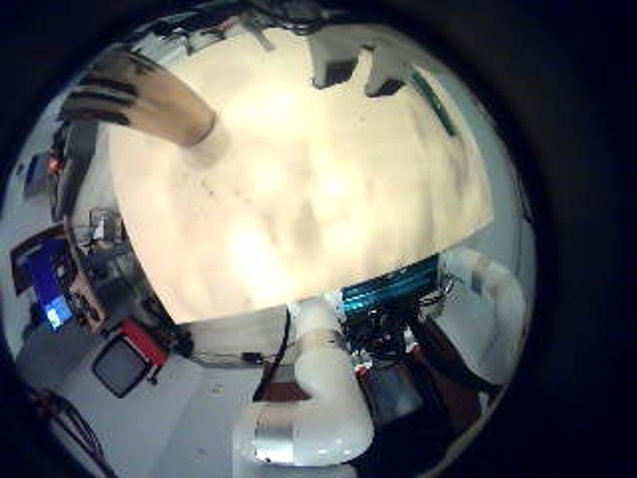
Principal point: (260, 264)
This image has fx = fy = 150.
Give the 3D distance separating the surface at (257, 176) and the surface at (367, 293). Tell me briefly.
They're about 37.9 centimetres apart.
Which is at a greater distance from the camera, the surface at (367, 293) or the surface at (223, 393)? Tell me briefly.
It would be the surface at (223, 393).
Tell me how far into the scene the surface at (285, 194) sits, measured from the camera. Tell me briefly.
It's about 24.8 centimetres away.
How far away does the surface at (257, 176) sit from the point where this was shot? Tell me briefly.
The surface at (257, 176) sits about 24.4 centimetres away.
Find which of the surface at (184, 249) and the surface at (180, 353) lies farther from the camera. Tell me briefly.
Probably the surface at (180, 353).
